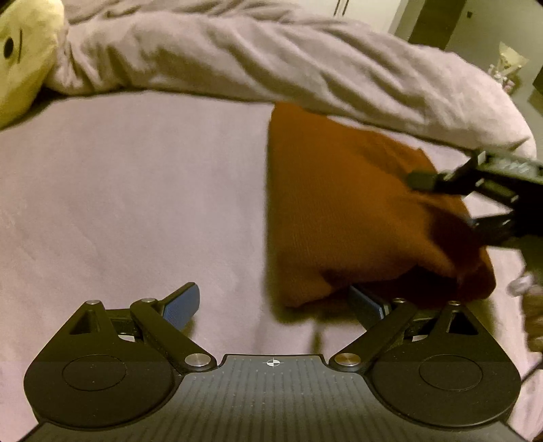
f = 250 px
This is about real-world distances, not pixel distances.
est. distance the point at (229, 174) to the point at (222, 235) = 3.0 inches
the point at (162, 236) z-depth = 7.9 inches
distance to the lilac bed sheet @ (136, 204) minus distance to the point at (413, 328) = 5.2 inches
deeper object, the rolled lilac duvet @ (305, 65) vs the point at (237, 362) = the rolled lilac duvet @ (305, 65)
